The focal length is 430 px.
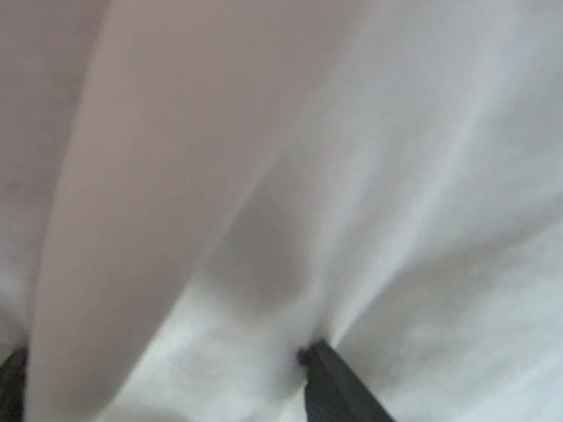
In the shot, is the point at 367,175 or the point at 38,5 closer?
the point at 38,5

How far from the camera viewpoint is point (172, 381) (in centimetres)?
10.2

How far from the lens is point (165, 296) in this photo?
0.271ft

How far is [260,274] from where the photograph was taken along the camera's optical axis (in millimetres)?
87

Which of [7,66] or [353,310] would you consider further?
[353,310]

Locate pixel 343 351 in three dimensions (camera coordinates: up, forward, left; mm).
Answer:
(-31, 117, -13)

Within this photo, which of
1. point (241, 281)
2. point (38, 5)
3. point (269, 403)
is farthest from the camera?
point (269, 403)

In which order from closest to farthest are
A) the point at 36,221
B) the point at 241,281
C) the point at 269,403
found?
the point at 36,221
the point at 241,281
the point at 269,403

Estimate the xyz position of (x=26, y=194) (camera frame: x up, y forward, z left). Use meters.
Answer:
(0.002, 0.060, 0.039)

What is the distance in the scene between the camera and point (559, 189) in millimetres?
92

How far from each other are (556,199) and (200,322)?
7.0 cm

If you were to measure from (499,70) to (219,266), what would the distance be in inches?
2.13

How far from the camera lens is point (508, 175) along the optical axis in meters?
0.09

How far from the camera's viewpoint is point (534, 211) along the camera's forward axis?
0.10 meters

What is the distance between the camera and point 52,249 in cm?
6.9

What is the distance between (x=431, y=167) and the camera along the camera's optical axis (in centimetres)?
8.0

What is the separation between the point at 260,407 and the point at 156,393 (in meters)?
0.03

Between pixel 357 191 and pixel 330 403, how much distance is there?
1.57 inches

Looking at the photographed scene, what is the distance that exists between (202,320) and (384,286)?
0.04 meters

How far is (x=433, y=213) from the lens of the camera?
0.297ft

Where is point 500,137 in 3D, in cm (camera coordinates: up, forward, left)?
(1.2, 7.9, -3.4)

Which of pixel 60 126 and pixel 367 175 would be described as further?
pixel 367 175

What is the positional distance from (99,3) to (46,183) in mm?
28
